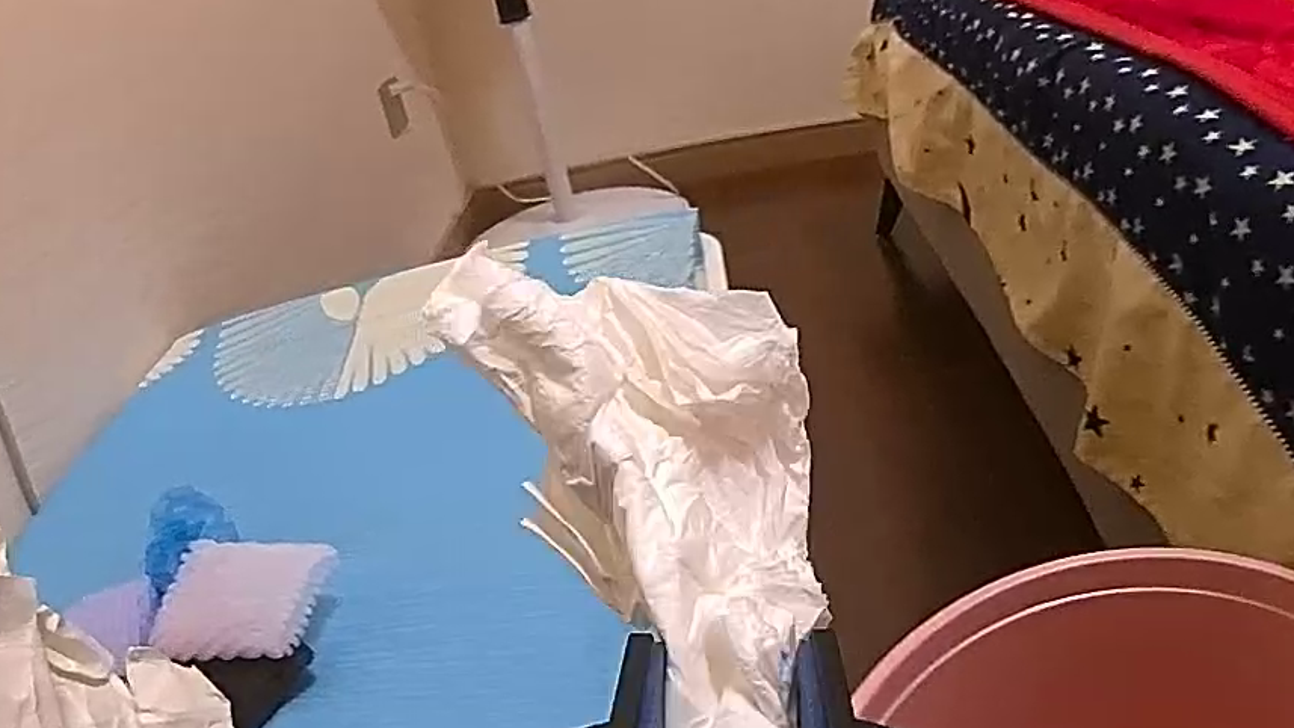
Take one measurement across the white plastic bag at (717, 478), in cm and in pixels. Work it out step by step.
Real size: about 4.2 cm
Edge pixels: (565, 556), (805, 434)
Size in the image = sqrt((805 - 565)^2 + (556 - 434)^2) = 269 px
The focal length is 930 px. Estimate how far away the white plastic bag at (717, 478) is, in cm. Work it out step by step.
Distance = focal length * real size / size in the image = 930 * 4.2 / 269 = 14.5 cm
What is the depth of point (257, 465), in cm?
50.7
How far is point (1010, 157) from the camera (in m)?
0.66
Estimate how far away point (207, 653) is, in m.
0.35
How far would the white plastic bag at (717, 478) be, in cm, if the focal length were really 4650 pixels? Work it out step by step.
Distance = focal length * real size / size in the image = 4650 * 4.2 / 269 = 72.6 cm
